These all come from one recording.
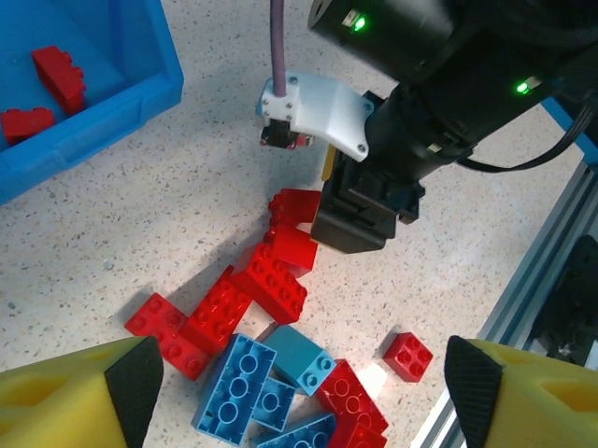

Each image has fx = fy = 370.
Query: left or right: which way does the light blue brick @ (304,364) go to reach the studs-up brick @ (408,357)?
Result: right
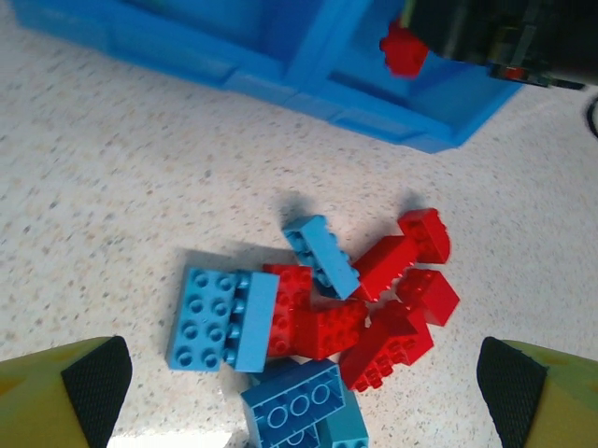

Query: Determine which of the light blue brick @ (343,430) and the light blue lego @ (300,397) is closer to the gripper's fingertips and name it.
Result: light blue lego
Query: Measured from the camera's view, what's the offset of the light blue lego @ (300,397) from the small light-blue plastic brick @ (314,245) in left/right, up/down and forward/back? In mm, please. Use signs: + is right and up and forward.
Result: [-10, -95, -28]
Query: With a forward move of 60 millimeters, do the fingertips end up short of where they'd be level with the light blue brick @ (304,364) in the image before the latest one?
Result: yep
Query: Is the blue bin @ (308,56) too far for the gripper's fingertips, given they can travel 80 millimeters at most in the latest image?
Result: yep
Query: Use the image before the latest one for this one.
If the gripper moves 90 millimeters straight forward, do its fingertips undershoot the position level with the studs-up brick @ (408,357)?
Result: yep
